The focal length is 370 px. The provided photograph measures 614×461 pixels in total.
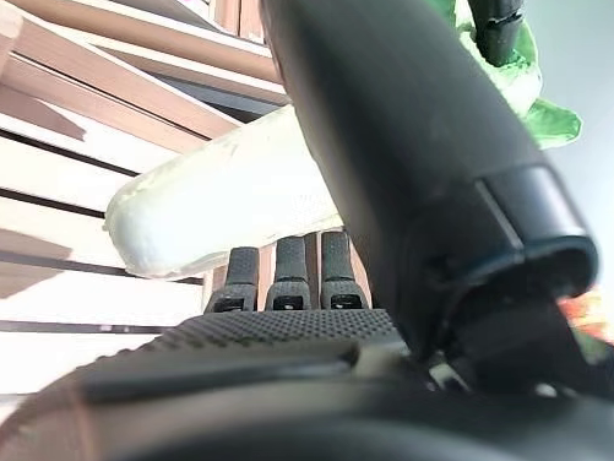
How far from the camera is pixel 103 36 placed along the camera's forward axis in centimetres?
47.5

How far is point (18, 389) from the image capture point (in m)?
0.405

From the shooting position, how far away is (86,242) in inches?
19.04

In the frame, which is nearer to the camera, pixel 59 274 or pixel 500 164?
pixel 500 164

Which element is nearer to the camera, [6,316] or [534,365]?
[534,365]

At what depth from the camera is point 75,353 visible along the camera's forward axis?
448 mm

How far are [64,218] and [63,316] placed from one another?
0.117 meters

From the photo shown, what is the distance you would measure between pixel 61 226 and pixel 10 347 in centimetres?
14.0

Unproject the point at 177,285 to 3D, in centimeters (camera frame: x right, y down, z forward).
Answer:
(-18.7, 7.8, 55.7)

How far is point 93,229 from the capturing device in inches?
19.40

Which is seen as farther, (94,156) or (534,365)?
(94,156)

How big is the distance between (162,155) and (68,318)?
264mm

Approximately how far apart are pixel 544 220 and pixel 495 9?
0.728ft

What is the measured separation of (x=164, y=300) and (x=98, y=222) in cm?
13.7

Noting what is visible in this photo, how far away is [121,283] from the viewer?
1.653 feet

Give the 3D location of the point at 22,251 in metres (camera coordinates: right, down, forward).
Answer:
(-0.316, 0.023, 0.433)

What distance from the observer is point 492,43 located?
8.90 inches

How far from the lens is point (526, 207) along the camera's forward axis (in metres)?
0.052

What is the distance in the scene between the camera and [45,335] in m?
0.433

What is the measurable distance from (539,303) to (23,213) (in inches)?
20.73

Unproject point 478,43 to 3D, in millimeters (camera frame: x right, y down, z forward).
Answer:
(113, -123, 232)
